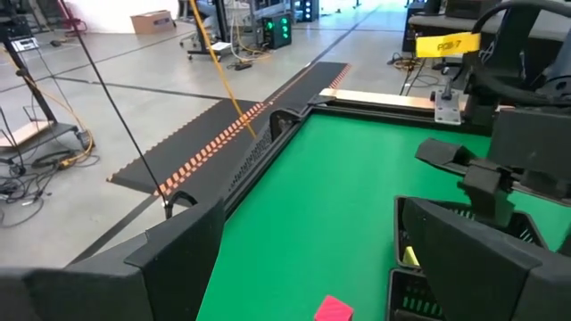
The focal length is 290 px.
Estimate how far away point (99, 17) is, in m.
5.724
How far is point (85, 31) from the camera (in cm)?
604.2
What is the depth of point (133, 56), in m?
4.638
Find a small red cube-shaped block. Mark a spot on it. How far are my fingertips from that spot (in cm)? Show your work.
Where the fingertips would meet: pixel (314, 213), depth ≈ 11.0 cm
Small red cube-shaped block: pixel (334, 307), depth ≈ 28.9 cm
Forward = object depth - fingertip depth = 28.9 - 11.0 = 17.9 cm
Right of the fingertips ≈ 3.6 cm
Down from the fingertips ≈ 12.5 cm
Straight-line distance = sqrt(forward^2 + right^2 + down^2) = sqrt(17.9^2 + 3.6^2 + 12.5^2) = 22.1 cm
